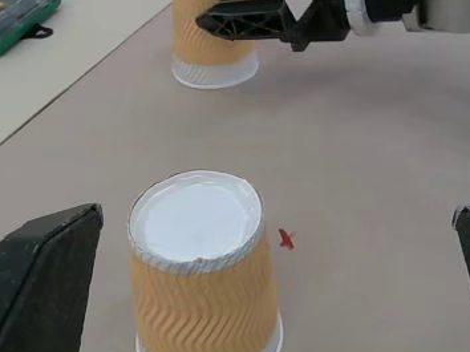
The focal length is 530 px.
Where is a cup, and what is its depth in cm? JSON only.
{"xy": [203, 287], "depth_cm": 18.6}
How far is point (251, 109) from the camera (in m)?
0.382
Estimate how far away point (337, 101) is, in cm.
38.4
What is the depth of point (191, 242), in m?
0.186
